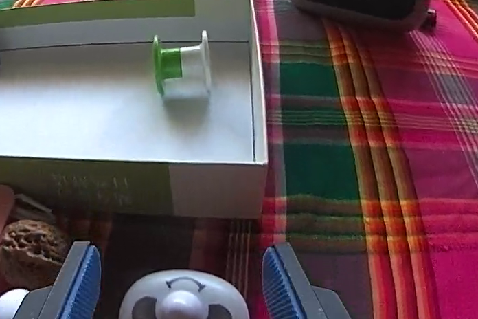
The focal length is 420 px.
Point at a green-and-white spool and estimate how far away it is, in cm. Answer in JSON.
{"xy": [180, 67], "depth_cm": 23.2}
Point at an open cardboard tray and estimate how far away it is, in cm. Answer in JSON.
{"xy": [216, 177], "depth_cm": 16.1}
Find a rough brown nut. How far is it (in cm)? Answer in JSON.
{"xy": [29, 243], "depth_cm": 14.9}
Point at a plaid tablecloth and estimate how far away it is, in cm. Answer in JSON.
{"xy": [456, 180], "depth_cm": 18.3}
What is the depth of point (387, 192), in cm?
18.3
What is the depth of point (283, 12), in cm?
31.1
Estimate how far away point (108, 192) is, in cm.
17.3
